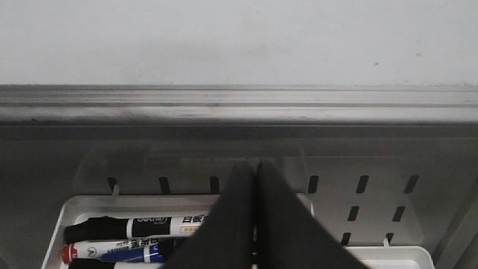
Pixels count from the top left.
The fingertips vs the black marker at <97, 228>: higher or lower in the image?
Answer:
higher
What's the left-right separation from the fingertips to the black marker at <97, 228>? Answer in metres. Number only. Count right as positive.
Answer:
-0.122
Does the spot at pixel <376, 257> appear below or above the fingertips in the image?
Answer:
below
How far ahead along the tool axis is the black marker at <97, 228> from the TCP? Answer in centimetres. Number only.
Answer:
14.8
